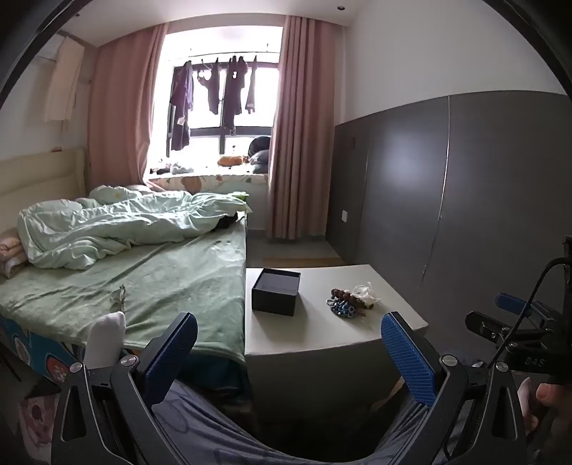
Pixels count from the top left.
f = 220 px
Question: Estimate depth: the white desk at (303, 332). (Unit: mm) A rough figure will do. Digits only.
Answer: 444

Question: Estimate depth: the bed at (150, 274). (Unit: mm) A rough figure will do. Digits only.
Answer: 595

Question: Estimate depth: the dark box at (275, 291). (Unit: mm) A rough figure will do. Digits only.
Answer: 510

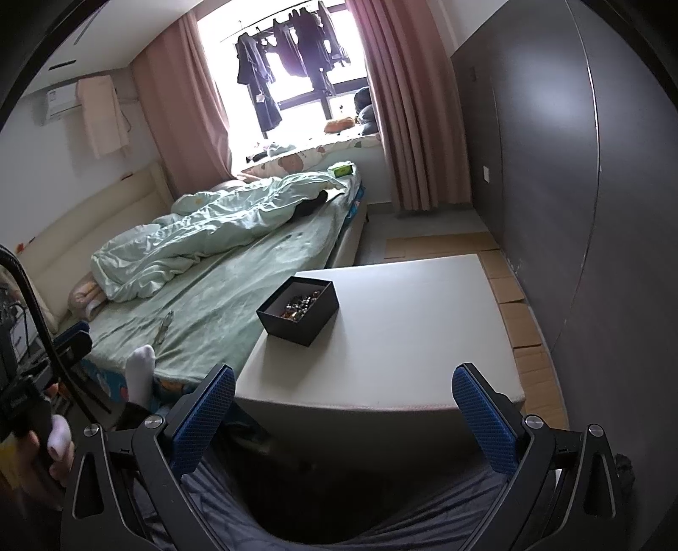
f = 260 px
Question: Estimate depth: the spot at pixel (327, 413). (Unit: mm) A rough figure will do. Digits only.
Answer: 329

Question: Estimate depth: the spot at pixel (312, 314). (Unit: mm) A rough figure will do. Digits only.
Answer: 433

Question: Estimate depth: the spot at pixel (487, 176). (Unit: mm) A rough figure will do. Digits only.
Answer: 1238

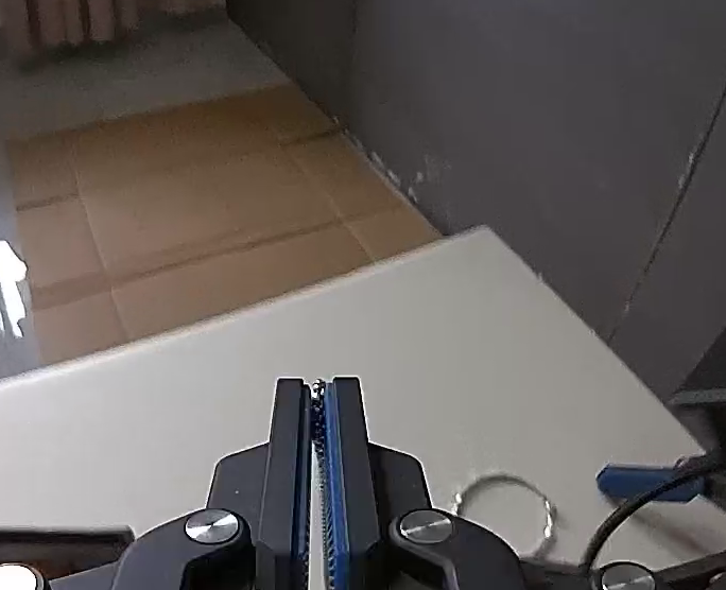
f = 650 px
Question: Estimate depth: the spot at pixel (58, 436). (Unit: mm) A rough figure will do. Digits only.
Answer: 308

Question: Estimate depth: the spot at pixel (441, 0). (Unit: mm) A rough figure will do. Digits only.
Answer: 927

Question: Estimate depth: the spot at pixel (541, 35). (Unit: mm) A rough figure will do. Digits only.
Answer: 781

